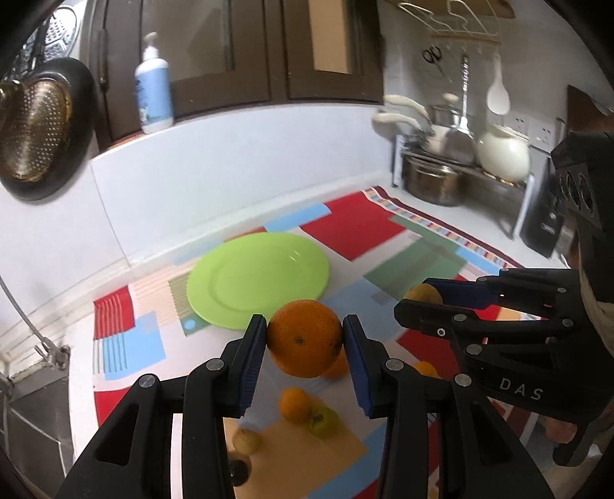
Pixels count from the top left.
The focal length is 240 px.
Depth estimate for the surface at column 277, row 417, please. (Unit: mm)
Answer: 194
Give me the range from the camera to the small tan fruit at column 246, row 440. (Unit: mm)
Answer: 157
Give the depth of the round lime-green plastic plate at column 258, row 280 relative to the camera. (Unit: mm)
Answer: 355
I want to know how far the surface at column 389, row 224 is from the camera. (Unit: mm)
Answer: 481
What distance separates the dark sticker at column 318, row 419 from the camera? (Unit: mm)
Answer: 171
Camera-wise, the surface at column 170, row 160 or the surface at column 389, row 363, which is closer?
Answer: surface at column 389, row 363
